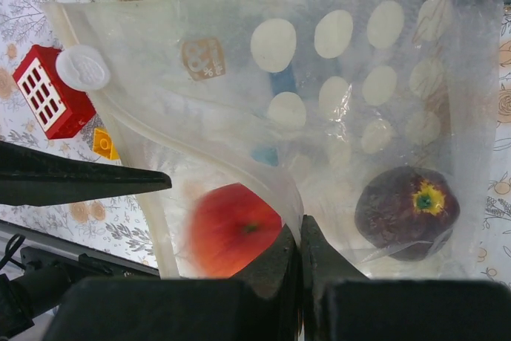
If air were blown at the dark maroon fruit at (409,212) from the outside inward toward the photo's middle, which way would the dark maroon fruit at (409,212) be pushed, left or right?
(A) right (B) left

B

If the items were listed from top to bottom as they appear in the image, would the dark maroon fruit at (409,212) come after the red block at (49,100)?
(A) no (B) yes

B

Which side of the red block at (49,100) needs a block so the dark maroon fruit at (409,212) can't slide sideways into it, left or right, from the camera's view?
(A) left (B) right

B

